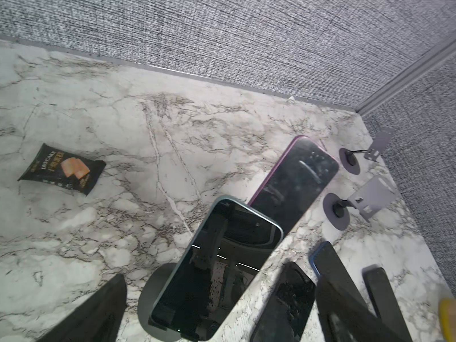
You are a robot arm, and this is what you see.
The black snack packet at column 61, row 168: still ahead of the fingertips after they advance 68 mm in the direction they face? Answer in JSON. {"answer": true}
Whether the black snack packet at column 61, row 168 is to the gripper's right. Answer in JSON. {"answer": false}
